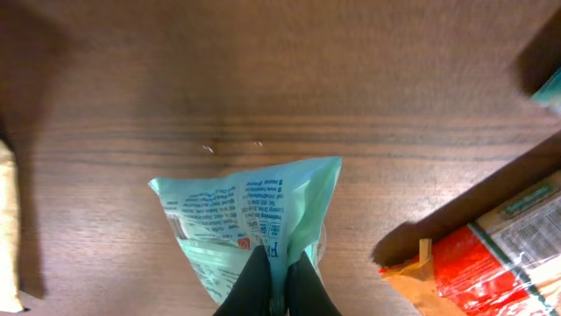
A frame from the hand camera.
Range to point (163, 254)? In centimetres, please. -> Its depth is about 24.1 cm.
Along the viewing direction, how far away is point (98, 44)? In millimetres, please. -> About 189 mm from the camera.
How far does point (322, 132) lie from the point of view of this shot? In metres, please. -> Around 0.190 m.
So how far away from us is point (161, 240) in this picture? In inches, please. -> I'd say 9.3 in.
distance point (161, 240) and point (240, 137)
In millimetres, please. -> approx 116 mm
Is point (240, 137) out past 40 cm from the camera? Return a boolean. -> false
